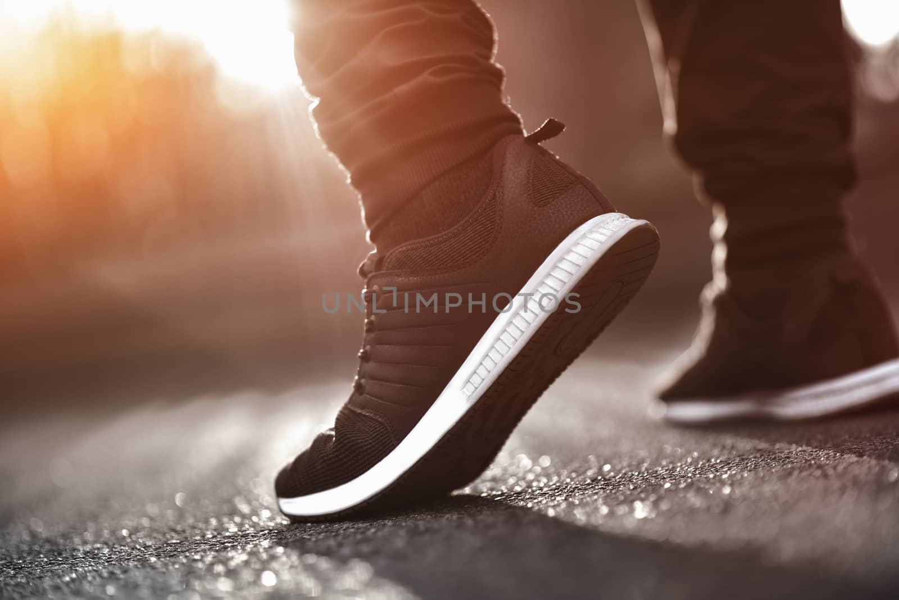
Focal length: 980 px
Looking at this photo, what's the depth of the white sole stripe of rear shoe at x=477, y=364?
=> Roughly 23.0in
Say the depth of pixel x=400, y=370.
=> Roughly 23.9in
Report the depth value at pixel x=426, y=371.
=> Roughly 23.6in
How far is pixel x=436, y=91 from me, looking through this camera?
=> Roughly 24.2in
